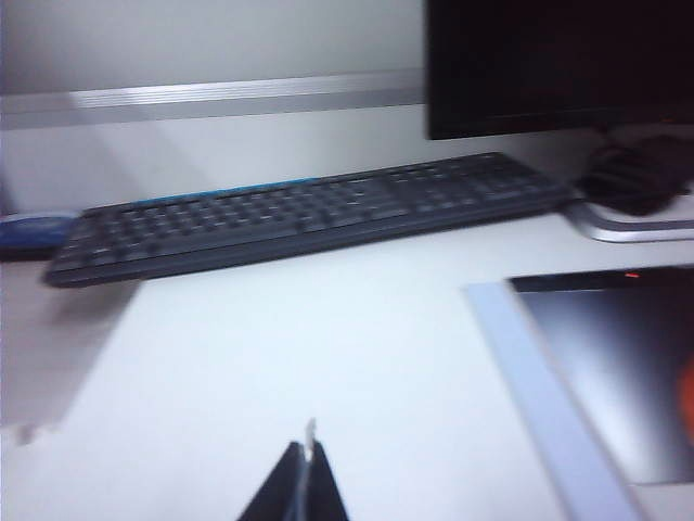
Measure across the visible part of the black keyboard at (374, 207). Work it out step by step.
Physical size ~ 41.6 cm
Edges: (59, 251), (556, 182)
Size in the image = sqrt((556 - 59)**2 + (251 - 182)**2) = 502 px
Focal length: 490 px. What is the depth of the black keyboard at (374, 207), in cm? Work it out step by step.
Distance from the camera = focal length * physical size / size in the image = 490 * 41.6 / 502 = 40.6 cm
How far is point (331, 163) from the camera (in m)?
0.562
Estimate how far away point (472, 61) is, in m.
0.368
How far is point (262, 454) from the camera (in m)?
0.229
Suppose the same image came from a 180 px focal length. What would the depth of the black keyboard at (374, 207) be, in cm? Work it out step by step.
Distance from the camera = focal length * physical size / size in the image = 180 * 41.6 / 502 = 14.9 cm
